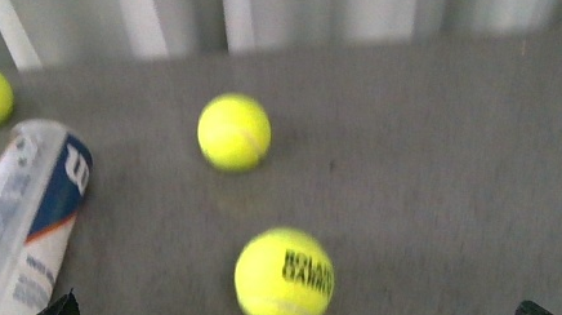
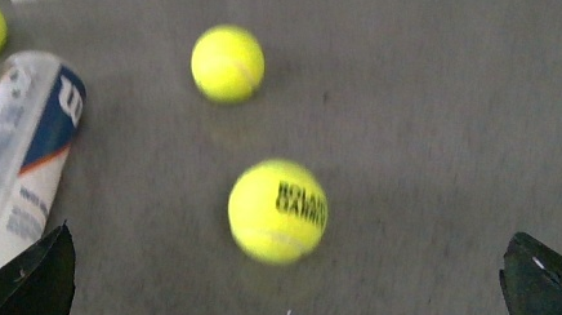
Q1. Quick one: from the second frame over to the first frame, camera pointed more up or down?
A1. up

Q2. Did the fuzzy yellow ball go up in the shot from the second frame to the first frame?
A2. no

